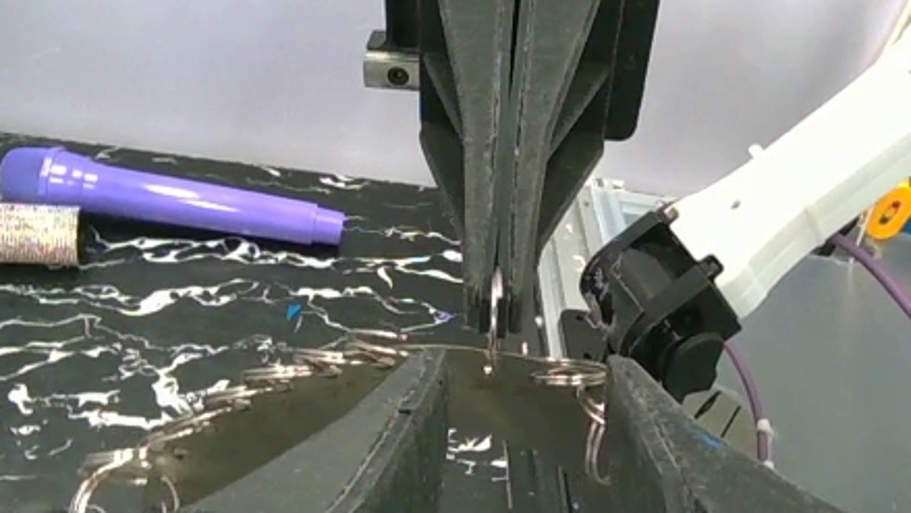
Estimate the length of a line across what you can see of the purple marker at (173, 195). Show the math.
Actual size ≈ 23.2 cm
Opposite edges: (1, 169), (343, 221)
Apparent size = sqrt((343 - 1)^2 + (221 - 169)^2) = 346 px
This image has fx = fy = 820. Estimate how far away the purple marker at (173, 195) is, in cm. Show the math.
Depth = focal length * actual size / apparent size = 820 * 23.2 / 346 = 55.0 cm
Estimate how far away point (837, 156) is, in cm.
43.7
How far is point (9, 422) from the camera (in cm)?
44.9
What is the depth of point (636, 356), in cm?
45.7
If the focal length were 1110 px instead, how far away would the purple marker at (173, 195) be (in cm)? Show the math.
Depth = focal length * actual size / apparent size = 1110 * 23.2 / 346 = 74.4 cm
